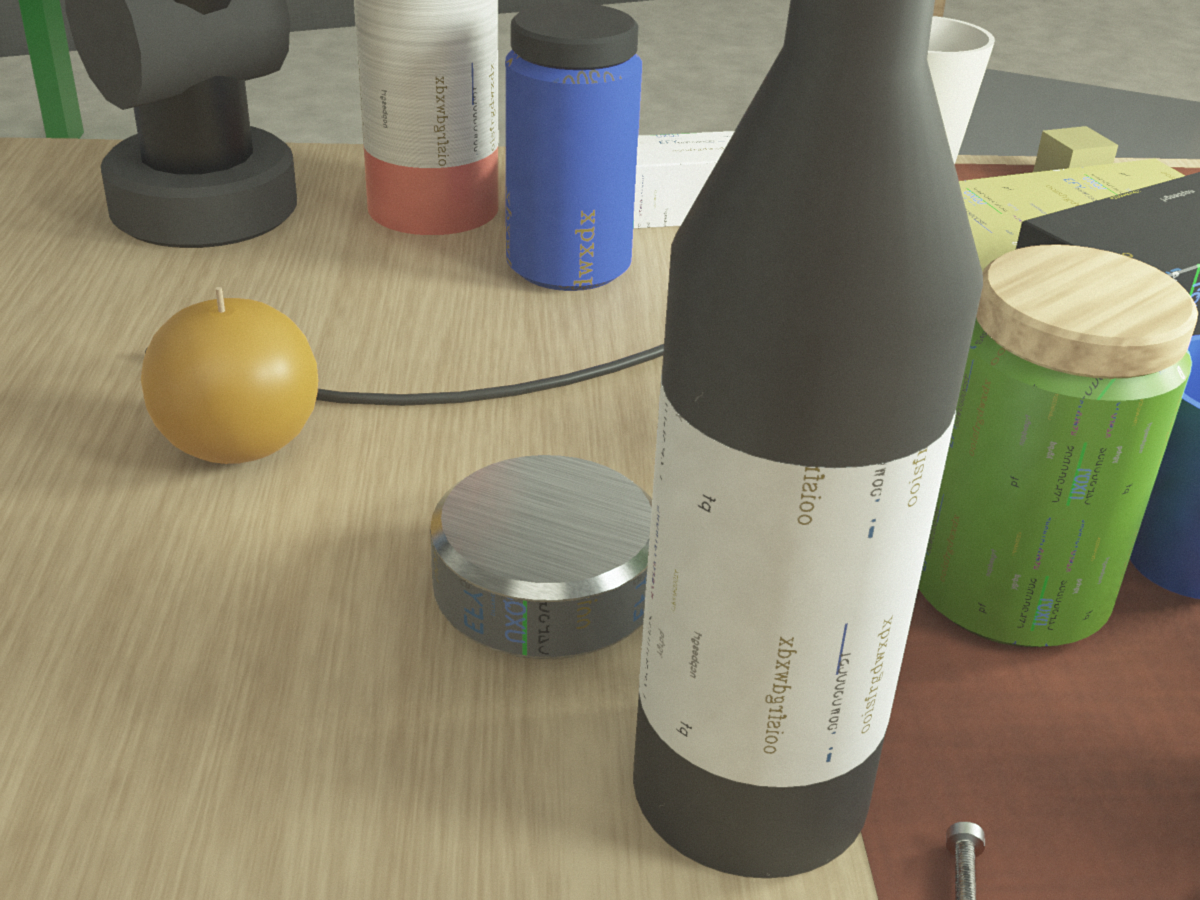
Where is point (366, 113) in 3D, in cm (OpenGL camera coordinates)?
(-12.7, 18.4, -74.2)

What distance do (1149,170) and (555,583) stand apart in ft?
1.783

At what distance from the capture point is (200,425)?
0.538 metres

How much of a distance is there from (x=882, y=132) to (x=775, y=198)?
0.088ft

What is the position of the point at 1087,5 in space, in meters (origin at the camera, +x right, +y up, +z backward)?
(1.349, 1.230, -3.764)

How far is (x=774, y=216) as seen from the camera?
0.991ft

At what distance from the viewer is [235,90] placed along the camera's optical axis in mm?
727

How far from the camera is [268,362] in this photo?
54.0 cm

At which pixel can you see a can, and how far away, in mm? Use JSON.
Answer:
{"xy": [542, 556], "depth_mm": 474}

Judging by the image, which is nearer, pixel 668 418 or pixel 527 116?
pixel 668 418

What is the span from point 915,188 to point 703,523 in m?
0.099

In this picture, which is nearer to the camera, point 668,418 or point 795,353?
point 795,353

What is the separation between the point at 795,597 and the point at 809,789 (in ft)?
0.240

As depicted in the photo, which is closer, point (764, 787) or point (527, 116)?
point (764, 787)

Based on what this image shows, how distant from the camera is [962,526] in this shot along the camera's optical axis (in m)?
0.478

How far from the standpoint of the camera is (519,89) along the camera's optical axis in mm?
659

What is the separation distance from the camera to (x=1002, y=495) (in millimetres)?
460

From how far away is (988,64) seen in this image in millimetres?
3310
